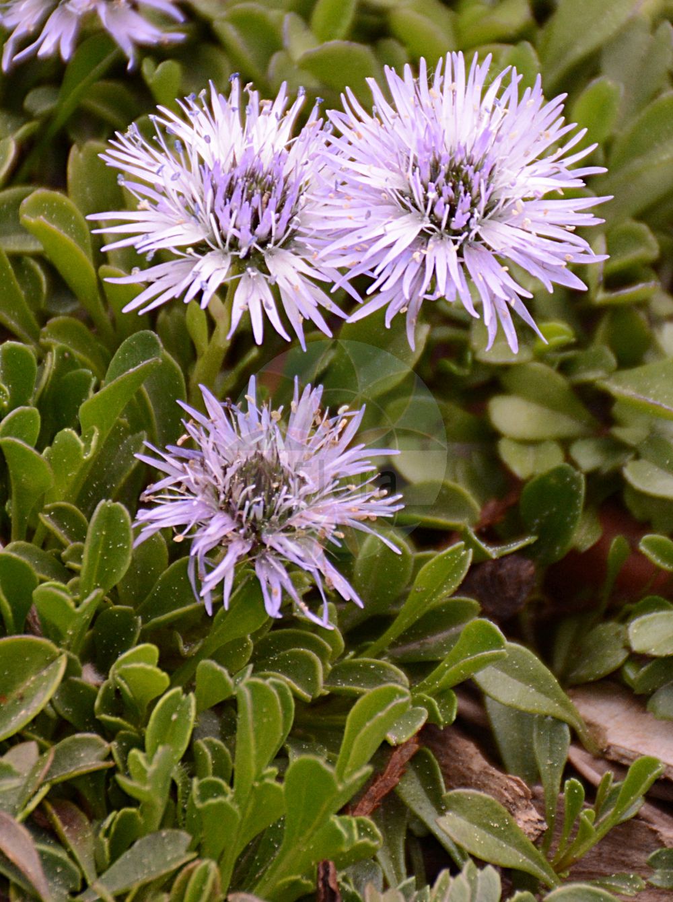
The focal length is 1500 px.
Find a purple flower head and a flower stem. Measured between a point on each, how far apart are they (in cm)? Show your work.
Purple flower head: at (453, 194), depth ≈ 9.3 cm
Flower stem: at (213, 347), depth ≈ 9.9 cm
Offset across the image ≈ 1.8 cm
Depth offset = 9.9 - 9.3 = 0.6 cm
Total distance = sqrt(offset across the image^2 + depth offset^2) = sqrt(1.8^2 + 0.6^2) = 1.9 cm
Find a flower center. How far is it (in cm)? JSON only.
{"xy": [254, 203], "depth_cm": 9.1}
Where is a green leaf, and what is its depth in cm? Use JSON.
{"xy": [66, 248], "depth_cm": 10.1}
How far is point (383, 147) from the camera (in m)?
0.093
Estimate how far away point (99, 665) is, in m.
0.095
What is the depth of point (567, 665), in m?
0.112
